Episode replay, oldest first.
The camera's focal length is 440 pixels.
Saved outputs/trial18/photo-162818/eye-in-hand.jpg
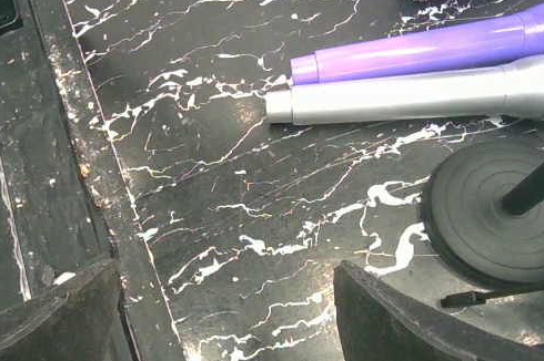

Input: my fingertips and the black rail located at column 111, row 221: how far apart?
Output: Approx. 0.229 metres
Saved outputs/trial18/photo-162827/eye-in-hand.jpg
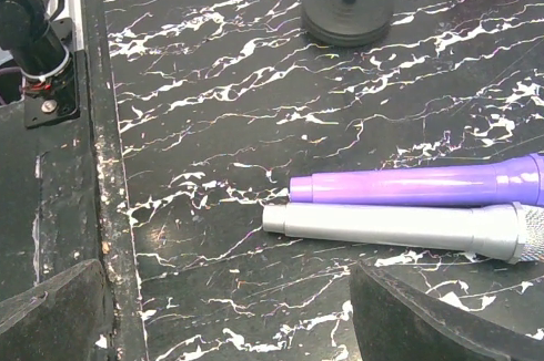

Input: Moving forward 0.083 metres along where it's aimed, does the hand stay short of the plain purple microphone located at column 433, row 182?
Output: Yes
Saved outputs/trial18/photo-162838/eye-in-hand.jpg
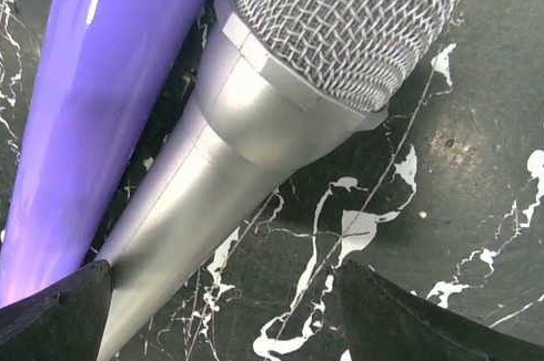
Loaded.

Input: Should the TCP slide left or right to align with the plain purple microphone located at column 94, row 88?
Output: Left
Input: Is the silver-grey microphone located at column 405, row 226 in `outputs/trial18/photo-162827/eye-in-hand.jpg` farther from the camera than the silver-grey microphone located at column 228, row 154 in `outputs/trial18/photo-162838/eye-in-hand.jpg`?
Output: Yes
